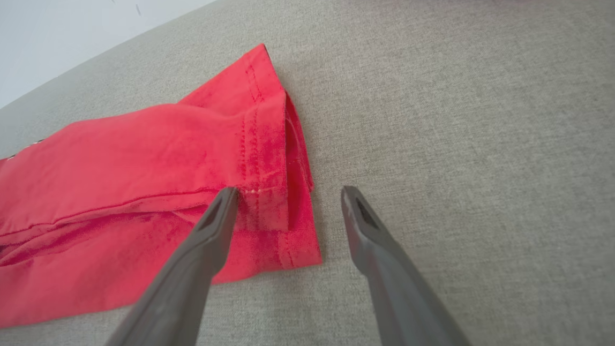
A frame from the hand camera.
Point column 270, row 317 lies at roughly 108 millimeters from the camera.
As far as I can tell, point column 213, row 221 is 89 millimeters from the camera.
The image puts the hem at pixel column 271, row 189 at a depth of 115 millimeters.
